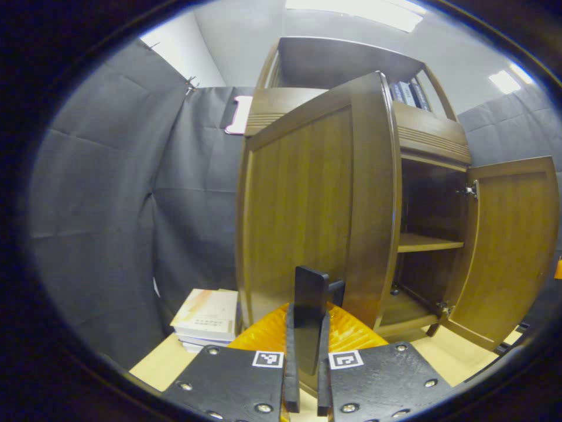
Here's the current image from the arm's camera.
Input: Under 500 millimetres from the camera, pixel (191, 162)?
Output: No
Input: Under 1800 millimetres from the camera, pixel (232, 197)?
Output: Yes
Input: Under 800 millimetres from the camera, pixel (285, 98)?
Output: Yes
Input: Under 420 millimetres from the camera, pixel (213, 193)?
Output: No
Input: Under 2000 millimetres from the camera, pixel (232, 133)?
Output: Yes
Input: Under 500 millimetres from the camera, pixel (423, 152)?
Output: Yes
